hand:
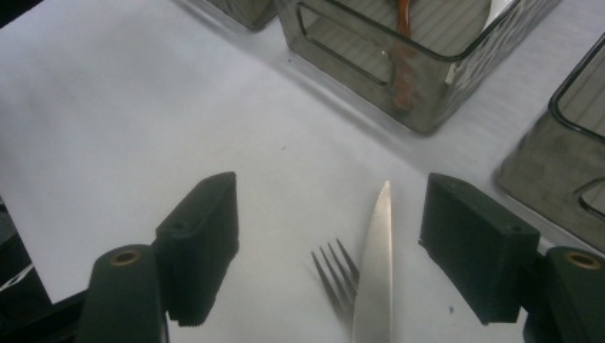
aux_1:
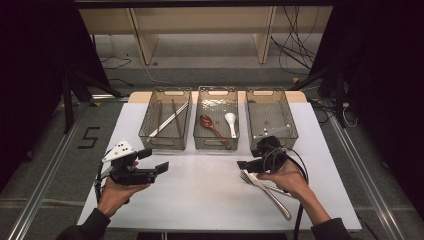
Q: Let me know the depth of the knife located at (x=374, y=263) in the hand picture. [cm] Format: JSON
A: {"result_cm": 18.6}
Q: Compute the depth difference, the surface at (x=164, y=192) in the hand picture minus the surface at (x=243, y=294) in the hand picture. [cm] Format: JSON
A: {"result_cm": 4.2}
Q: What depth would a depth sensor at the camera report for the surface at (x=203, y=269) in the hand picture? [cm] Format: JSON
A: {"result_cm": 6.9}
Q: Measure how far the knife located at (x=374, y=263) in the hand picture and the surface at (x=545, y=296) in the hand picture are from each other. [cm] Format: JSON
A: {"result_cm": 12.9}
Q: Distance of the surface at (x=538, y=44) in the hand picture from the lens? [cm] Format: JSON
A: {"result_cm": 23.2}
